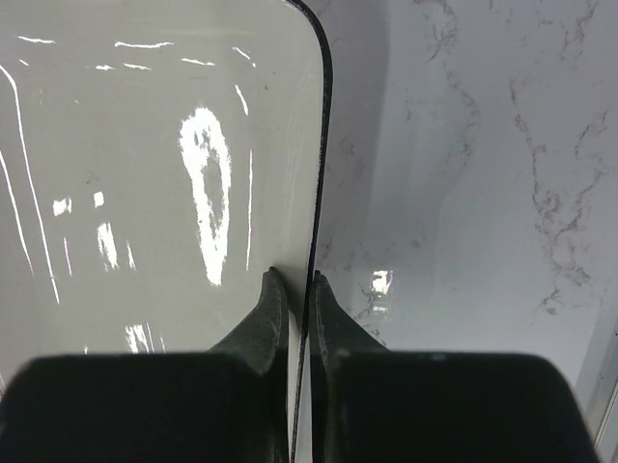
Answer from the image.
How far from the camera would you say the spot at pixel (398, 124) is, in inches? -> 5.2 in
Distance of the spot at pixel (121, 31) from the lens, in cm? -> 13.0 cm
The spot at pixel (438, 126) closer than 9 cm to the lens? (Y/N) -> N
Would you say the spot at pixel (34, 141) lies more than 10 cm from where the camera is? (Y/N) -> Y
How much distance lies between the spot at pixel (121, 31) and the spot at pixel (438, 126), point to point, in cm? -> 11.6 cm
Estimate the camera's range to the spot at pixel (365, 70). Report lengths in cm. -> 12.8 cm
